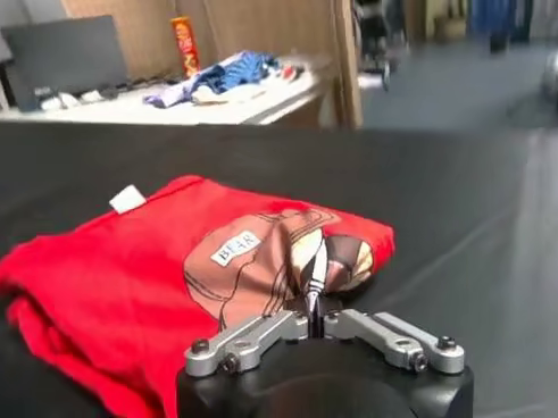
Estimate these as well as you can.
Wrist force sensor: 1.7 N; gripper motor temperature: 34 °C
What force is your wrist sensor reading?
It reads 1.7 N.
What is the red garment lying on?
It is lying on a black tabletop.
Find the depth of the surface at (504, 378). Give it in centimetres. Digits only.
18.6
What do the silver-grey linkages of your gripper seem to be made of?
They seem to be made of metal.
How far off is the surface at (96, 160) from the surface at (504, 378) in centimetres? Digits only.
65.5
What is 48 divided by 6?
48 divided by 6 is 8.
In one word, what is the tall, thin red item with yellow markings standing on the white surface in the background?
Can
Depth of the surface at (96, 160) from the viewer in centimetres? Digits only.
65.0
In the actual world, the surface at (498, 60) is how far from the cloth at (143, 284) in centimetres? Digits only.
535.1
